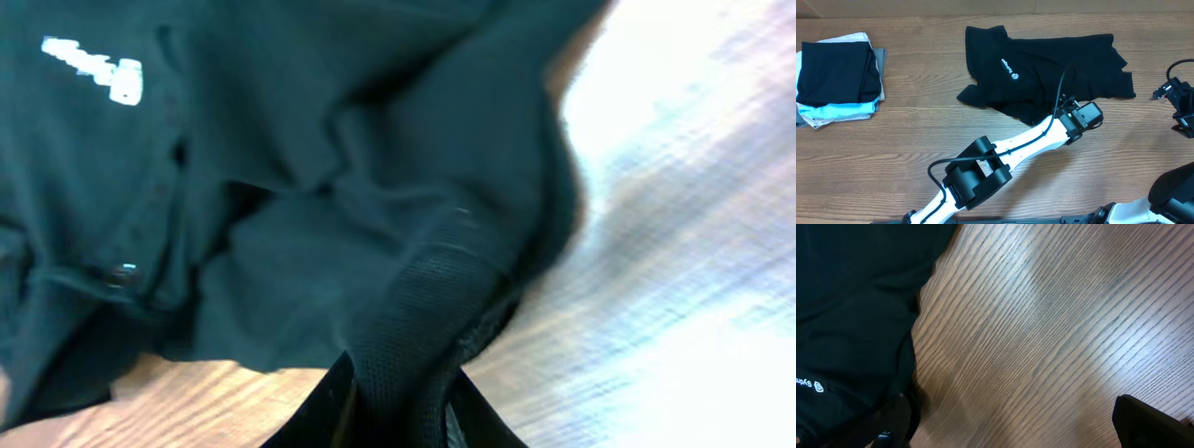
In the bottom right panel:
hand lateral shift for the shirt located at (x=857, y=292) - Left by 0.215 meters.
